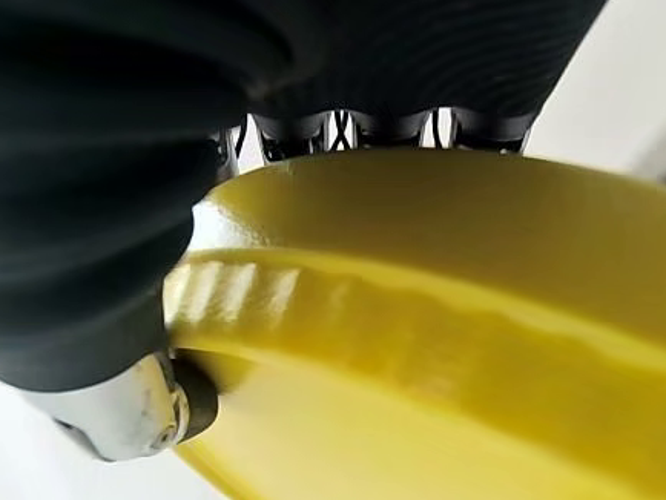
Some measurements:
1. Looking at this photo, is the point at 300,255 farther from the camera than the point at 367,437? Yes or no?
no
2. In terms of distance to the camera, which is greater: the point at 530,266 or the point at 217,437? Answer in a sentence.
I think the point at 217,437.
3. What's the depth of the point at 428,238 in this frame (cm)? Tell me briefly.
Depth: 7.0 cm.
